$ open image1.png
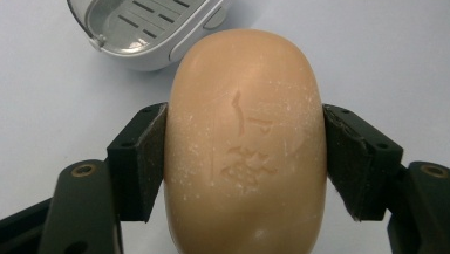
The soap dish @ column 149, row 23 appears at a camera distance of 7.2 inches.
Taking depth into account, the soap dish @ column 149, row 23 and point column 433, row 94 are 9.1 inches apart.
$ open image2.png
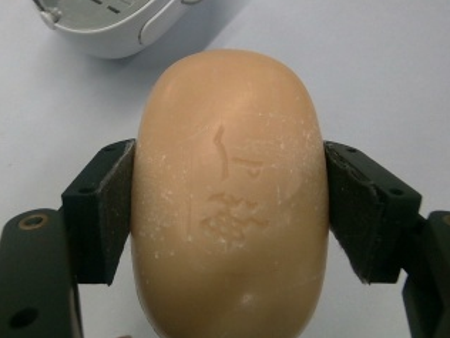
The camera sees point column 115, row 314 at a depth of 6.7 inches.
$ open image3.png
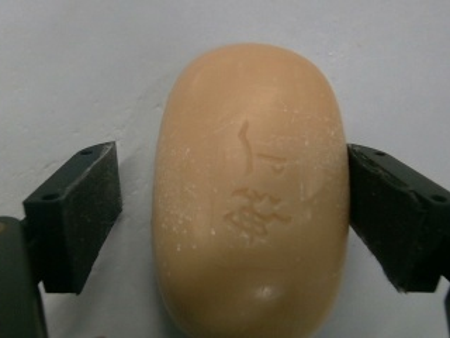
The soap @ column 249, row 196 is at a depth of 2.9 inches.
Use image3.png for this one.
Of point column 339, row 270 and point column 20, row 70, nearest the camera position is point column 339, row 270.
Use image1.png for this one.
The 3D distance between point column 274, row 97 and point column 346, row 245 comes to 5.9 inches.
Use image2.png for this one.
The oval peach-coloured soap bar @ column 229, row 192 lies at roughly 3.1 inches from the camera.
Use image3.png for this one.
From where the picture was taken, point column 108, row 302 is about 4.0 inches away.
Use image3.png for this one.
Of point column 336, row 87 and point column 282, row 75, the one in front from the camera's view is point column 282, row 75.
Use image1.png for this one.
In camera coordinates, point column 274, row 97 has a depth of 3.4 inches.
